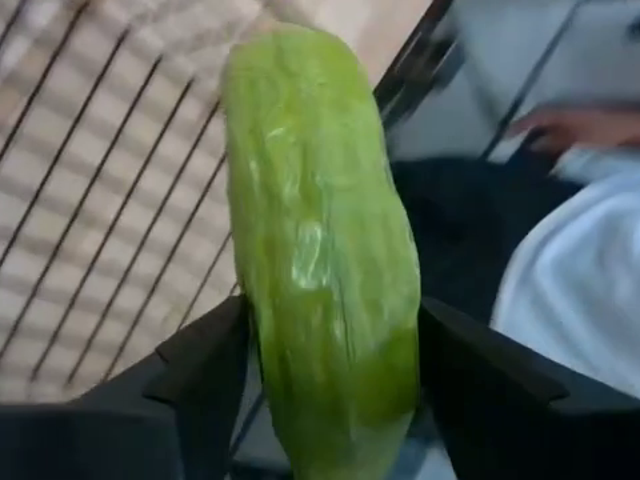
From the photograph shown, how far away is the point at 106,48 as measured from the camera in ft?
0.84

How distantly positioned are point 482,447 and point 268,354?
0.04 m

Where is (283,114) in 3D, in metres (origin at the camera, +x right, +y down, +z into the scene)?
(-0.008, -0.026, 0.088)

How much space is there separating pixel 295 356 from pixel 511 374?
3.8 centimetres

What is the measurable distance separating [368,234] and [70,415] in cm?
6.4

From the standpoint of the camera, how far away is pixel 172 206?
31.8 centimetres

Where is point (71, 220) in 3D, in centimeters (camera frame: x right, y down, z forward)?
(-16.5, -1.3, 27.6)

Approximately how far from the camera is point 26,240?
262 mm

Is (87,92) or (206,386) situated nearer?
(206,386)

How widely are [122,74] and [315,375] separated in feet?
0.85

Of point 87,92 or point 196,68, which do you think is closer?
point 87,92

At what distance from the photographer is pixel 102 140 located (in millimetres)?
272

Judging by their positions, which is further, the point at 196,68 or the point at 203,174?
the point at 203,174

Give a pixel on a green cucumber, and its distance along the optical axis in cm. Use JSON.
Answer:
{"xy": [320, 240], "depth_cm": 8.4}

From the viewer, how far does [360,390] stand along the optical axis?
0.280 ft

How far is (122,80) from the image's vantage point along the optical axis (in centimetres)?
26.9

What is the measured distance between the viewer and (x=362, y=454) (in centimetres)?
8.9

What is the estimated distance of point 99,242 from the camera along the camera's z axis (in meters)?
0.29
